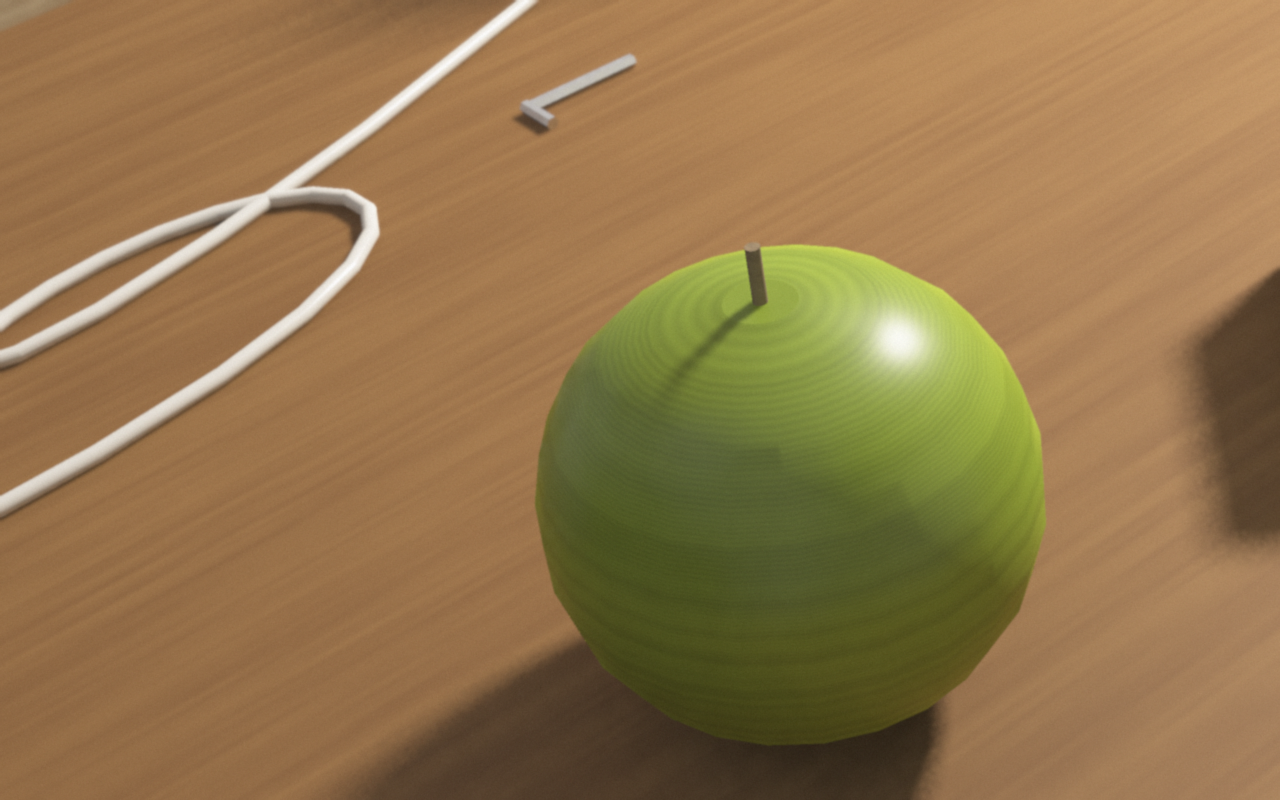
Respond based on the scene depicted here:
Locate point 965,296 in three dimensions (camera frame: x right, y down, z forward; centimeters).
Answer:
(7.0, -2.2, 46.6)

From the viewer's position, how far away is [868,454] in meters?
0.321

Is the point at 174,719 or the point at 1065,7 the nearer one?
the point at 174,719

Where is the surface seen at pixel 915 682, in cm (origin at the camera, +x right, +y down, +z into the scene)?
(4.3, 4.4, 33.6)

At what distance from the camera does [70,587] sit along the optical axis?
0.434m

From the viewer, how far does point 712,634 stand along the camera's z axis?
32.7 centimetres

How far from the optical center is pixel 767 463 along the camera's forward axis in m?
0.320

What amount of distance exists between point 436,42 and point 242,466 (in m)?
0.187

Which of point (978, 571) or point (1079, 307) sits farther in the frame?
point (1079, 307)

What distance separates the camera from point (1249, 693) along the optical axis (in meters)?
0.361

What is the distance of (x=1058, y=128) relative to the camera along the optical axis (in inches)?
20.29

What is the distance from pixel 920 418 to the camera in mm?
325

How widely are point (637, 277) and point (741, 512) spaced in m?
0.178

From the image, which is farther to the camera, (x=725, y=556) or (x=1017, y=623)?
(x=1017, y=623)

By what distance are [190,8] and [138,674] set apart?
295mm

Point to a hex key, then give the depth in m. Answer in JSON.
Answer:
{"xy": [573, 89], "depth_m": 0.565}

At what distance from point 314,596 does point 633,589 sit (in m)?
0.109

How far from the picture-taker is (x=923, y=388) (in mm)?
328
